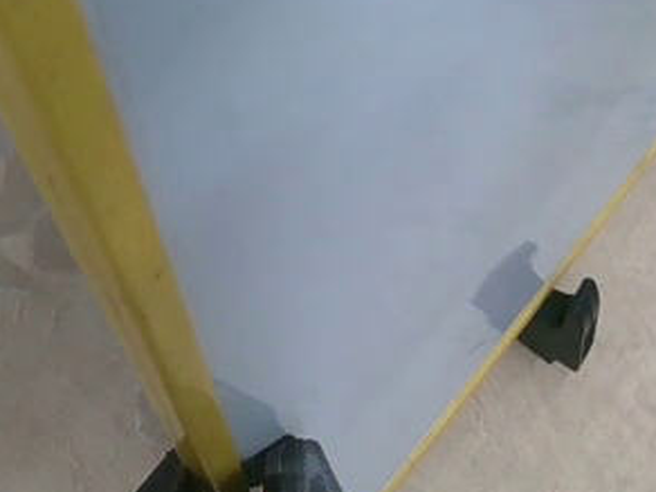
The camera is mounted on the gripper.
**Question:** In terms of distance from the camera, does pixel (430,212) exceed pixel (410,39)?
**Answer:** Yes

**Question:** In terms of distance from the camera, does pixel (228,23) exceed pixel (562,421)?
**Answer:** No

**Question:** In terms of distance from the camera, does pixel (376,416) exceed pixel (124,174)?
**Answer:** Yes

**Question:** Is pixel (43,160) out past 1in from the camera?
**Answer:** Yes

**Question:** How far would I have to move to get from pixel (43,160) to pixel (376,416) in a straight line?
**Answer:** 4.8in

